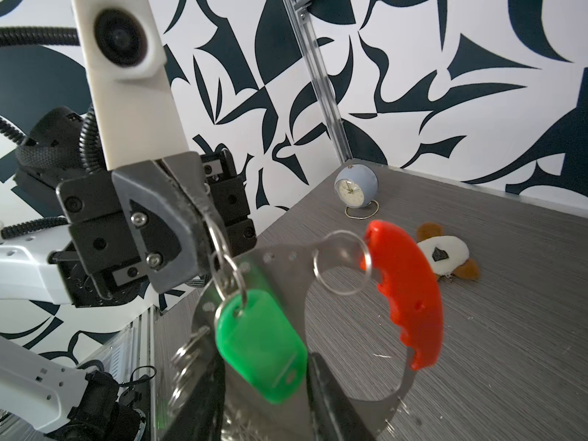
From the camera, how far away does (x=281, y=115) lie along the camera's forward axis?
0.69 metres

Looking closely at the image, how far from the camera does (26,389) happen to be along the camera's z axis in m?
0.29

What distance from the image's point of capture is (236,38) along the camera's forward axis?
574mm

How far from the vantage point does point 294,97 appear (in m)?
0.70

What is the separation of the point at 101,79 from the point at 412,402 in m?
0.41

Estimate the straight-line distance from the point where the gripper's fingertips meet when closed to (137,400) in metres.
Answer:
0.56

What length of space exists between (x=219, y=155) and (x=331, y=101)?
65.6cm

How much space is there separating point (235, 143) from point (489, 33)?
514 millimetres

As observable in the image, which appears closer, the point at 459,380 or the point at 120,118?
the point at 120,118

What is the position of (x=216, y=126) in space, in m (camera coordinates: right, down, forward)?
(-0.201, -0.224, 0.614)

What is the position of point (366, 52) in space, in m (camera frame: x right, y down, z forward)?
(0.152, -0.339, 0.555)

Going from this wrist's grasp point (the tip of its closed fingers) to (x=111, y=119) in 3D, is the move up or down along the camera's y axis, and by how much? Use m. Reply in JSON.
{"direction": "up", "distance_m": 0.097}

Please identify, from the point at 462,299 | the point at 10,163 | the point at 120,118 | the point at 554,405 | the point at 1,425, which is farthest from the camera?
the point at 1,425

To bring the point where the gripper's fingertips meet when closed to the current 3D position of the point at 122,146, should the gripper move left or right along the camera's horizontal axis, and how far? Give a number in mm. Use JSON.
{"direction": "left", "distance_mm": 72}

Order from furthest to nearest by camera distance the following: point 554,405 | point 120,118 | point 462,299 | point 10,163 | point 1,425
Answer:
point 1,425
point 10,163
point 462,299
point 554,405
point 120,118

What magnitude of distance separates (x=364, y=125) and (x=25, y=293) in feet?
2.37

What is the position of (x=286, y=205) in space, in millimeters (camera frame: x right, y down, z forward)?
(-32, -43, 801)

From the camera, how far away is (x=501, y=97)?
16.64 inches

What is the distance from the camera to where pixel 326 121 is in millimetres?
767

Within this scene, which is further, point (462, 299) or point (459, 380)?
point (462, 299)

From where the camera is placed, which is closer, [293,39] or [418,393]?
[418,393]

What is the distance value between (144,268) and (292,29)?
0.70m

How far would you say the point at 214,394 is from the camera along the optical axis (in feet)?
0.23

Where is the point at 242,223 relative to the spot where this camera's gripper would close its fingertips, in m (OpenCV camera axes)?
(-0.022, -0.049, 0.062)

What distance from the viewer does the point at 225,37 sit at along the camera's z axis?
562 mm

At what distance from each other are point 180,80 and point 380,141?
0.52 m

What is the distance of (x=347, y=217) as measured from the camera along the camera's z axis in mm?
598
